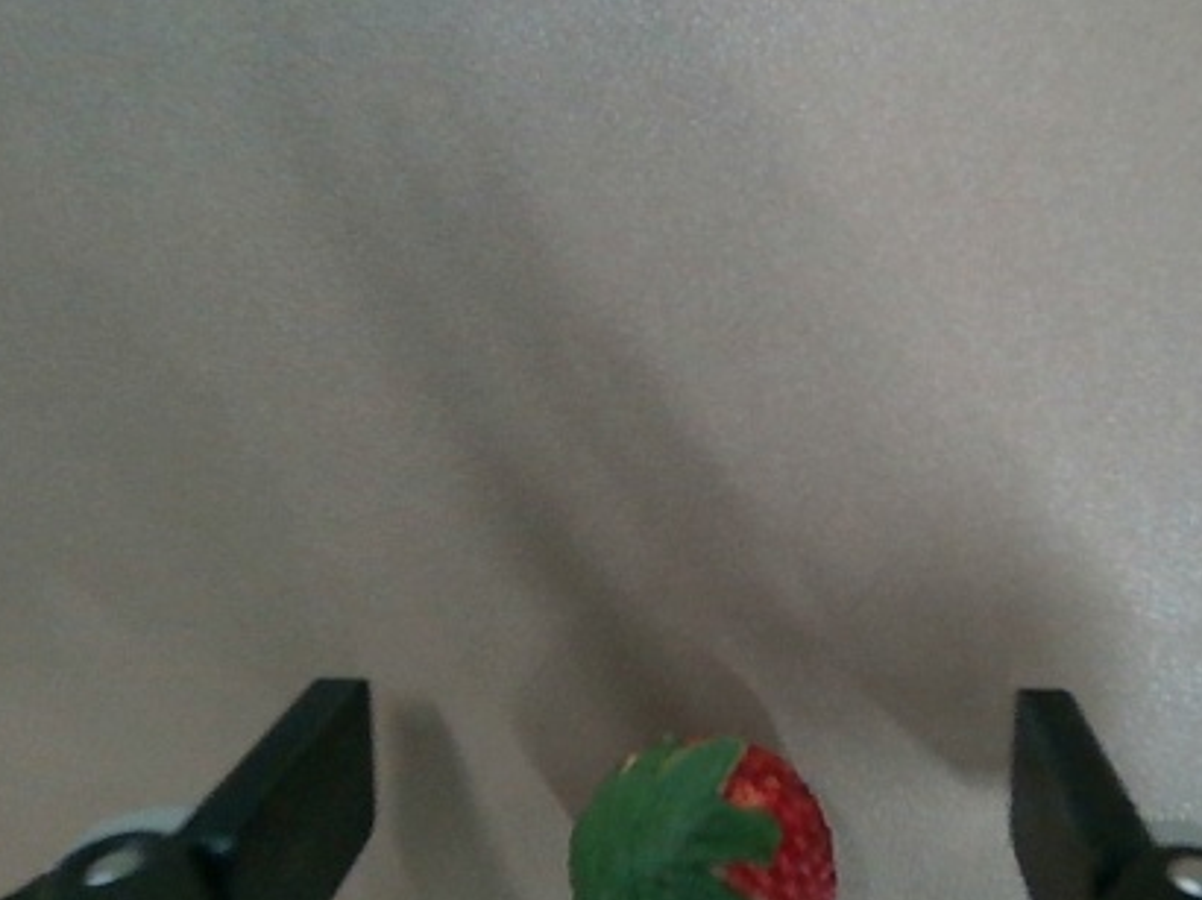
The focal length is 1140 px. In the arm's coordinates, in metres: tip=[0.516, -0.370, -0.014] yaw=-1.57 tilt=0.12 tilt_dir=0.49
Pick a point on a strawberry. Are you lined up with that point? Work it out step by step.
Strawberry: pixel (708, 872)
Where the gripper would land: (694, 755)
Error right in the picture ≈ 0.005 m
Error up in the picture ≈ -0.002 m
Picture right, in the arm's axes = (cos(yaw), sin(yaw)) = (cos(-1.57), sin(-1.57)) = (0.001, -1.000)
Picture up, in the arm's axes = (-sin(yaw), cos(yaw)) = (1.000, 0.001)
Move = error right × picture right + error up × picture up = 0.005 × (0.001, -1.000) + (-0.002) × (1.000, 0.001) = (-0.002, -0.005) m
Goal = tip + move = (0.516, -0.370) + (-0.002, -0.005) = (0.514, -0.375) m
Distance to move = √((-0.002)² + (-0.005)²) = 0.005 m
Lined up (within 0.02 m)? 0.005 < 0.02, so yes
